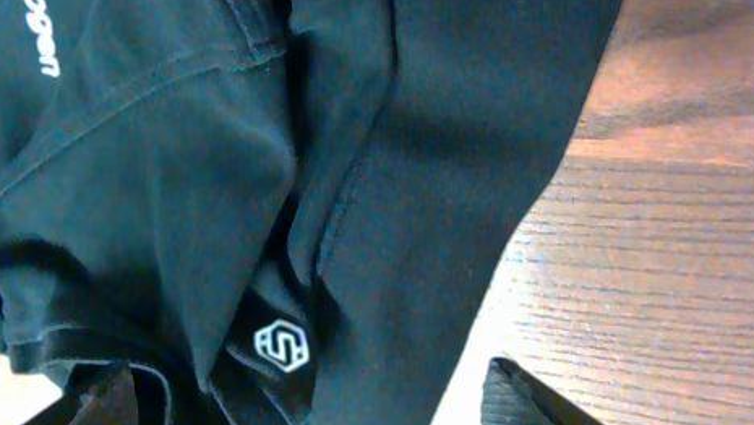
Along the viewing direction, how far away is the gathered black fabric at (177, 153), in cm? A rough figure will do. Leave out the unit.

18

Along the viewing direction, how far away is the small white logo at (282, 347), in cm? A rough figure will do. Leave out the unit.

18

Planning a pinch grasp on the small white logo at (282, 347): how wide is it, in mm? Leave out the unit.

16

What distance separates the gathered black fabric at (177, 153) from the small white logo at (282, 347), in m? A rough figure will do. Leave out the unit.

0.08

